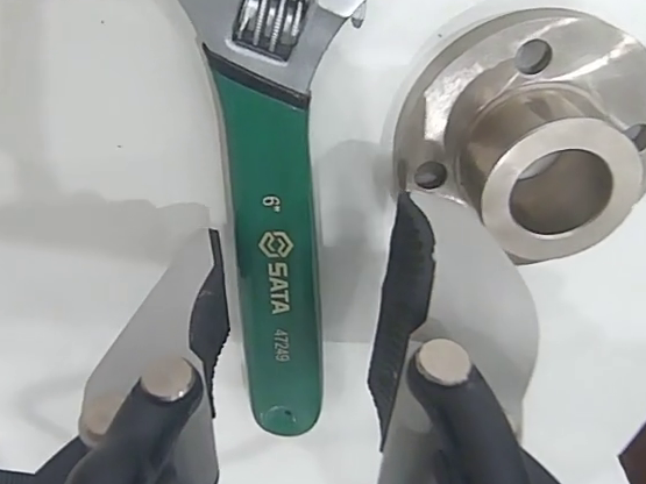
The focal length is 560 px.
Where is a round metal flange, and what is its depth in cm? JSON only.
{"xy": [542, 116], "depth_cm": 9.7}
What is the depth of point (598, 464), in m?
0.187
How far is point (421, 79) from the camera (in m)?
0.111
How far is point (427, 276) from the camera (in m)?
0.098
